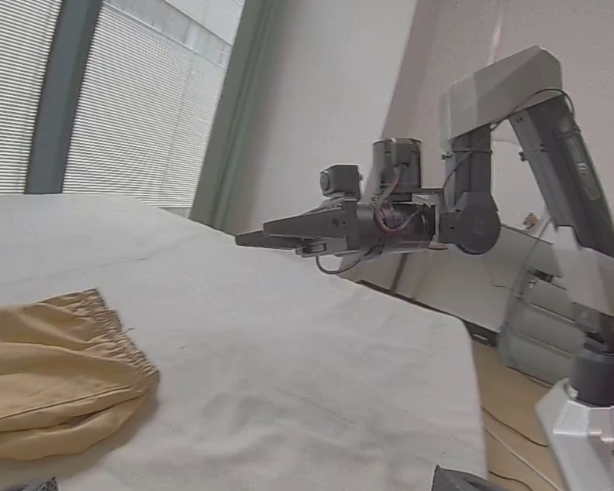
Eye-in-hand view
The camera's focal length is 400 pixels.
Need the closer of the surface at 233,87 and the surface at 193,279 to the camera. Reply in plain English.
That would be the surface at 193,279.
If I drew a straight line from the surface at 193,279 to the surface at 5,165, how long would it be? Reply in plain English.
About 96.9cm.
So how far away from us is the surface at 15,216 in this picture? Reply in plain English.
The depth is 89.0cm.
